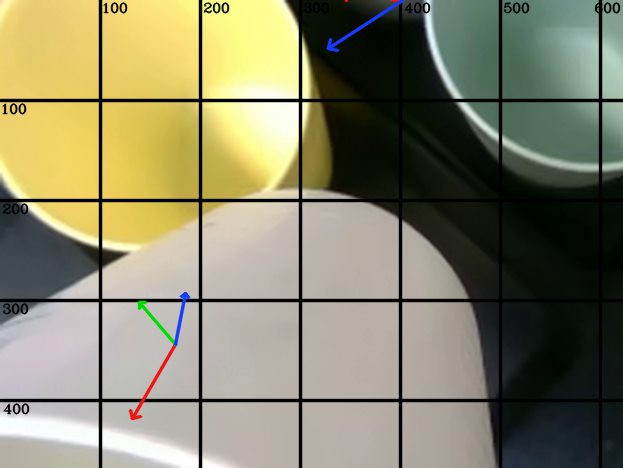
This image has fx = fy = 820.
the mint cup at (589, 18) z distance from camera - 9.8 in
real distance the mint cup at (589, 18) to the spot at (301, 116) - 4.6 in
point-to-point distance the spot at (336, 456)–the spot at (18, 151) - 6.2 in
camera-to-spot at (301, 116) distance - 7.2 in
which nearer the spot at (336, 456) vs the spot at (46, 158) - The spot at (336, 456)
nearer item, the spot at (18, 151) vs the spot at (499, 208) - The spot at (18, 151)
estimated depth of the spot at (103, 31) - 8.7 in
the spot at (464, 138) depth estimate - 10.4 in
